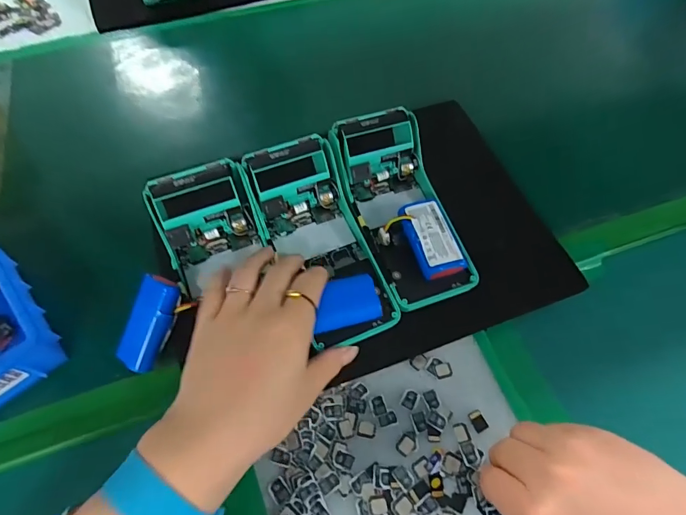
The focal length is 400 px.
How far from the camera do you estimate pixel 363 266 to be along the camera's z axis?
0.335 m

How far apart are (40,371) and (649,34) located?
2.842ft

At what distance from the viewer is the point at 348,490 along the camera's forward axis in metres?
0.286

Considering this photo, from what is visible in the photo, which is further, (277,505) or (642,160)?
(642,160)

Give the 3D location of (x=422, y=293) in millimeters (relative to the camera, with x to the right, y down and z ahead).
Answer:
(64, 29, 322)

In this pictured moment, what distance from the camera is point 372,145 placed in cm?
38.7

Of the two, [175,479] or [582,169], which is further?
[582,169]

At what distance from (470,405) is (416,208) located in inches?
6.44

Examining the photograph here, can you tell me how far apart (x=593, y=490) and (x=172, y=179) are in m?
0.335

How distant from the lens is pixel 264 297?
267 mm

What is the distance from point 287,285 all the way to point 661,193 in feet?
2.076

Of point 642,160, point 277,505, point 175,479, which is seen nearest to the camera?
point 175,479

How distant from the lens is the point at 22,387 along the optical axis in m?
0.298

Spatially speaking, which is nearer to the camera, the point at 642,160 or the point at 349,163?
the point at 349,163

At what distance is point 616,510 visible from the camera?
20.9cm

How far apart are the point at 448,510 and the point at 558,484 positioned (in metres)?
0.098

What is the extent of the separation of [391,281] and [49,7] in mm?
613

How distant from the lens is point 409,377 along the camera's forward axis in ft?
1.073

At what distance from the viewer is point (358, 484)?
28.8cm

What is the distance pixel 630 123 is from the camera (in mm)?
645

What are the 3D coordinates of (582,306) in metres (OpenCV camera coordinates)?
(0.298, 0.061, 0.501)

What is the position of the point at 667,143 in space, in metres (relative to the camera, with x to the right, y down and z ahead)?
(0.486, -0.171, 0.605)

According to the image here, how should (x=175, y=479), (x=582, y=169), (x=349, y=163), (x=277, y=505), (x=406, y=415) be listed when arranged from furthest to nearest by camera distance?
(x=582, y=169) > (x=349, y=163) > (x=406, y=415) > (x=277, y=505) > (x=175, y=479)
